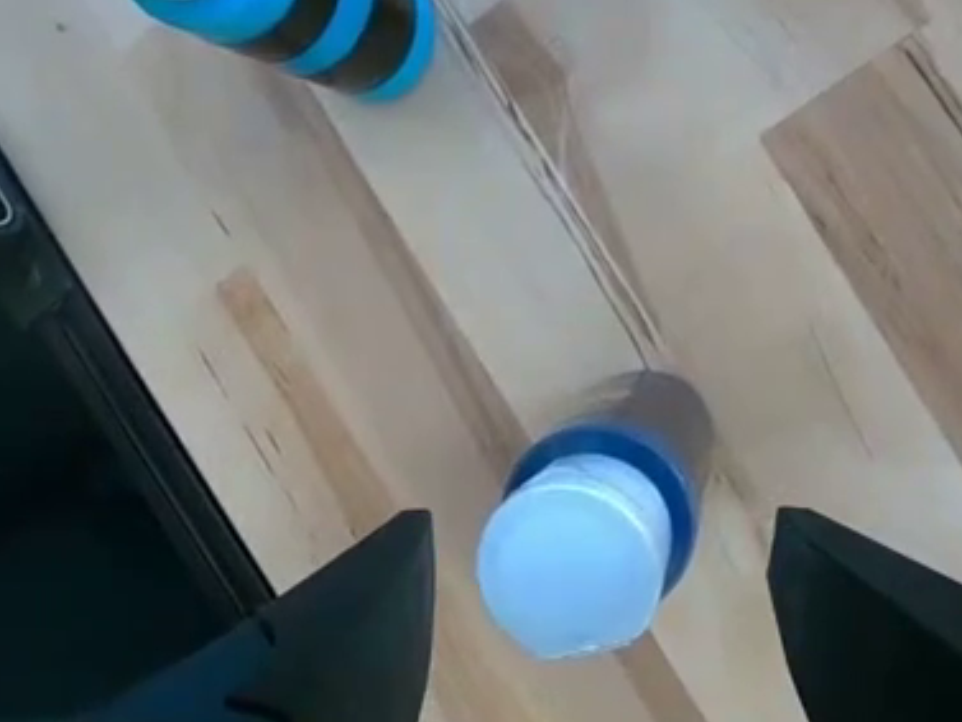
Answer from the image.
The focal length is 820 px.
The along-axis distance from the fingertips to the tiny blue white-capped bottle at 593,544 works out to 0.5 cm.
